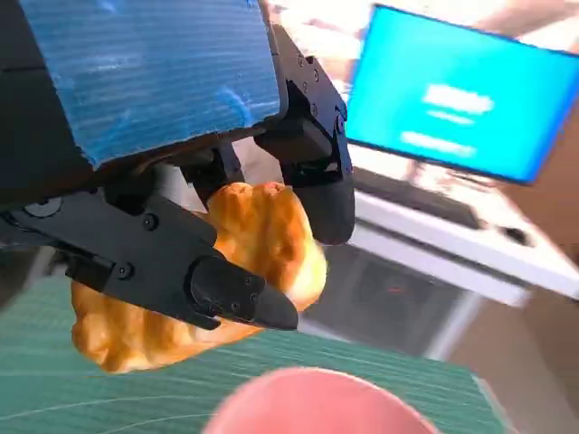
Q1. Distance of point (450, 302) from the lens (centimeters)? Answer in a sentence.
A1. Point (450, 302) sits 128.9 centimeters from the camera.

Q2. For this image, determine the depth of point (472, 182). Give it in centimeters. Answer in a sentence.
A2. The depth of point (472, 182) is 143.0 centimeters.

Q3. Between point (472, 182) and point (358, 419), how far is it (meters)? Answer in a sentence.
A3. The segment joining point (358, 419) and point (472, 182) has a length of 1.373 meters.

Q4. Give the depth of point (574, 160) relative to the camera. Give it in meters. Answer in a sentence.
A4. The range from the camera to point (574, 160) is 2.456 meters.

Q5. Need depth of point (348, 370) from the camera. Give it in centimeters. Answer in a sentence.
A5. Seen from the camera, point (348, 370) lies at a depth of 44.1 centimeters.

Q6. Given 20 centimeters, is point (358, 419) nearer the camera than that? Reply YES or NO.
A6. NO

